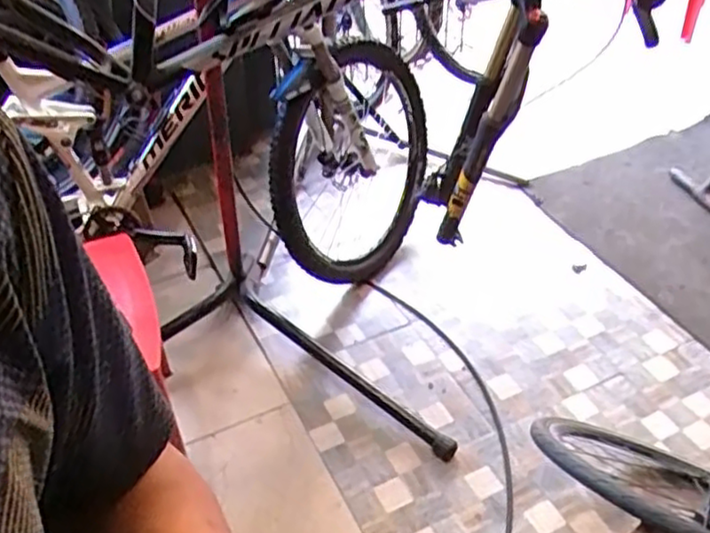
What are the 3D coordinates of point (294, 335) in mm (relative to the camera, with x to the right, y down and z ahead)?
(-153, 173, 1773)

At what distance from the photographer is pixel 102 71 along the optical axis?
1.180m

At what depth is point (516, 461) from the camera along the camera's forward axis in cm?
159.1

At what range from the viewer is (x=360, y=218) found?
1.991 meters

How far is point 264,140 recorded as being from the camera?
238.8 cm

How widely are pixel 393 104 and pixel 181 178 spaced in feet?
2.469

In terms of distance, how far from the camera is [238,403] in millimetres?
1704

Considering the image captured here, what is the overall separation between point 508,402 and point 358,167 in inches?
28.17

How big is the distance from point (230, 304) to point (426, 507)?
0.775m

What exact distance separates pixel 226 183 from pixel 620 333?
1.101 m

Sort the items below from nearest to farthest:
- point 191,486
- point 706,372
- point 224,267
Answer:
point 191,486, point 706,372, point 224,267

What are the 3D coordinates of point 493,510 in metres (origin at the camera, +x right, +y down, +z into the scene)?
(0.298, 0.523, 1.512)

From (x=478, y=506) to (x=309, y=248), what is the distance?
72.3 centimetres

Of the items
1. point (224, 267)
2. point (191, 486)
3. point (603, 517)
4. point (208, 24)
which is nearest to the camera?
point (191, 486)

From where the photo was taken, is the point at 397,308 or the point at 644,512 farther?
the point at 397,308

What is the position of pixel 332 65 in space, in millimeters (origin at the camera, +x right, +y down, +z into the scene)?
(-52, -463, 1620)

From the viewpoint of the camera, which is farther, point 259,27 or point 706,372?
point 706,372

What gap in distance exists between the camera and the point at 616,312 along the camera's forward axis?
1.958 meters

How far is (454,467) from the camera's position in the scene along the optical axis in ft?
5.226

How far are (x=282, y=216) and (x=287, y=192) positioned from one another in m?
0.063

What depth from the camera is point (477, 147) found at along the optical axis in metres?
1.263

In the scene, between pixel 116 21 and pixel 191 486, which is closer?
pixel 191 486

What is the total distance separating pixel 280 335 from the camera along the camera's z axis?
1799 mm
